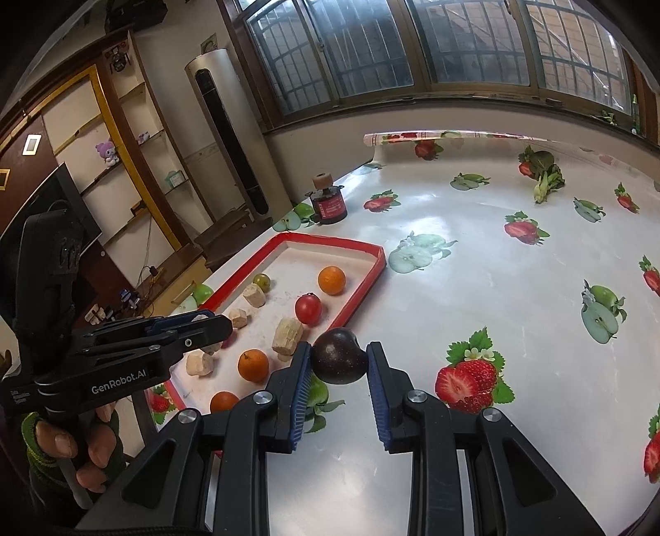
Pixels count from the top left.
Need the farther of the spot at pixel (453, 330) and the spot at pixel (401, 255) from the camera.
the spot at pixel (401, 255)
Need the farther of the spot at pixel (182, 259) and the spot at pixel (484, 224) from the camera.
the spot at pixel (182, 259)
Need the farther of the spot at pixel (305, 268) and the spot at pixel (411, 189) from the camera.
the spot at pixel (411, 189)
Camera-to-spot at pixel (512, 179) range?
411 mm
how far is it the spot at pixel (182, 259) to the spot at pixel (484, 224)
1966 mm
